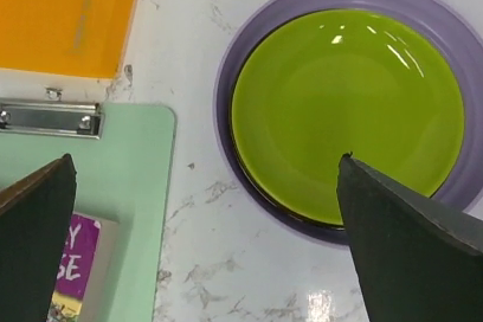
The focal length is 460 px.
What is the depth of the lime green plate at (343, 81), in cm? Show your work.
Actual span ≈ 15.4 cm
Edges: (236, 149), (454, 75)
Span in pixels = √((454 − 236)² + (149 − 75)²) = 230 px
Depth = focal length × actual span ÷ span in pixels = 460 × 15.4 ÷ 230 = 30.8 cm
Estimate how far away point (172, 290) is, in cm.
33.0
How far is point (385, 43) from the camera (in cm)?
33.2
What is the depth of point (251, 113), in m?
0.332
